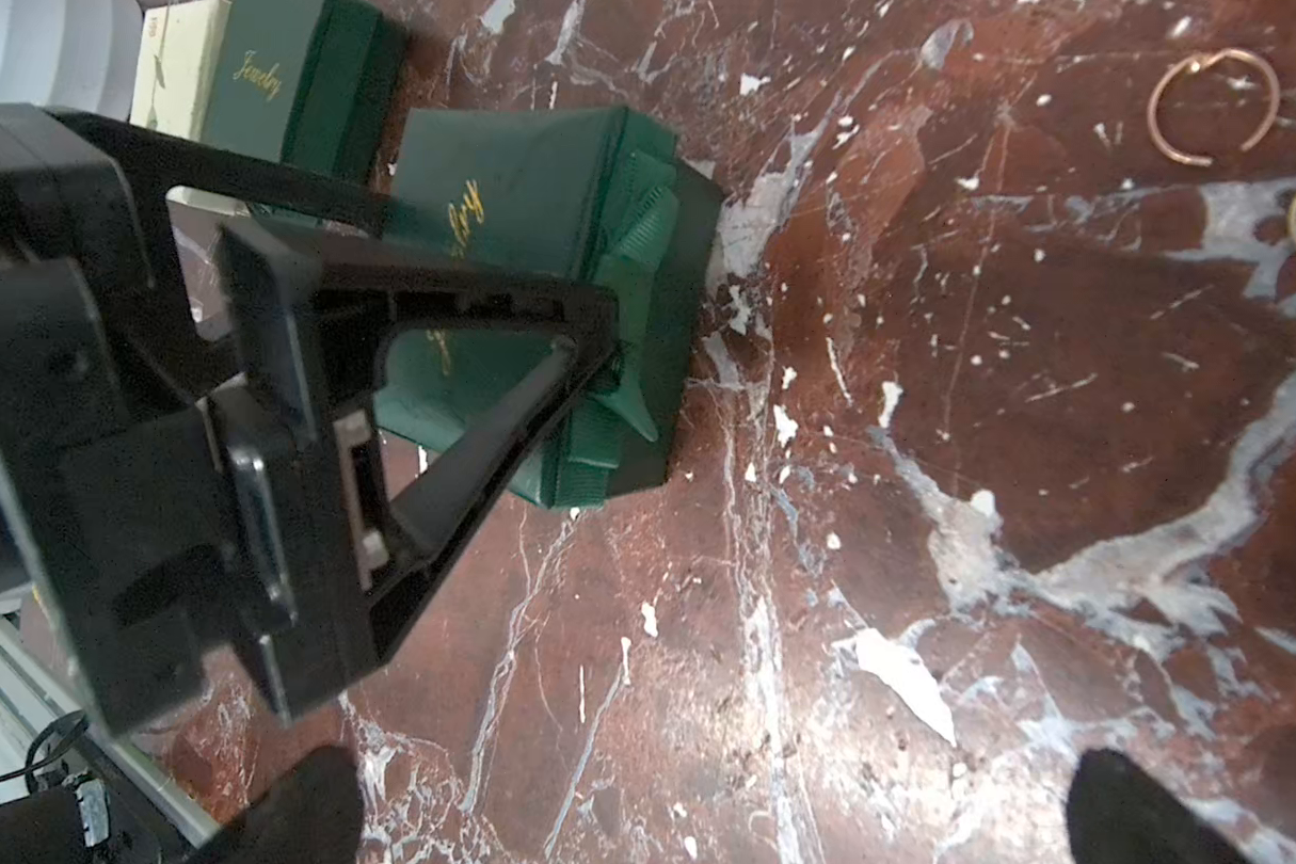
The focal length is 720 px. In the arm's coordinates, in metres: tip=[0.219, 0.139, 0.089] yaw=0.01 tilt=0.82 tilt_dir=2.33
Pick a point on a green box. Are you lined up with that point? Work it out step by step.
Green box: at (308, 50)
Where the gripper would land, going straight down: (926, 643)
Offset right in the picture ≈ -0.215 m
Offset up in the picture ≈ 0.177 m
Picture right, in the arm's axes = (cos(yaw), sin(yaw)) = (cos(0.01), sin(0.01)) = (1.000, 0.010)
Picture up, in the arm's axes = (-sin(yaw), cos(yaw)) = (-0.010, 1.000)
Move = offset right · picture right + offset up · picture up = -0.215 · (1.000, 0.010) + 0.177 · (-0.010, 1.000) = (-0.217, 0.175) m
Target = tip + move = (0.219, 0.139) + (-0.217, 0.175) = (0.002, 0.314) m
Length of the move = √((-0.217)² + 0.175²) = 0.279 m
Lined up (within 0.02 m)? 0.279 ≥ 0.02, so no
